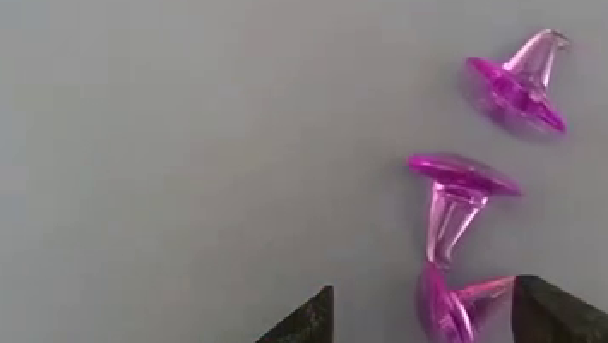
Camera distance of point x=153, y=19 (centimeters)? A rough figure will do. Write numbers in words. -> Twelve centimetres.
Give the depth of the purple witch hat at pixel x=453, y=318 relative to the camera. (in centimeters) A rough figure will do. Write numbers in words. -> Eleven centimetres.
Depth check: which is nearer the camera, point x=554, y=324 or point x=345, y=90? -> Point x=554, y=324.
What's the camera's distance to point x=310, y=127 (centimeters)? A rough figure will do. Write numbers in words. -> Eleven centimetres.
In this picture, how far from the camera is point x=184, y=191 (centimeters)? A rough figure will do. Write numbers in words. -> Eleven centimetres.
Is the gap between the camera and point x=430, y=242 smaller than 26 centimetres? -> Yes.
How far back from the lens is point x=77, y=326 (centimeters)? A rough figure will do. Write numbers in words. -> Eleven centimetres.
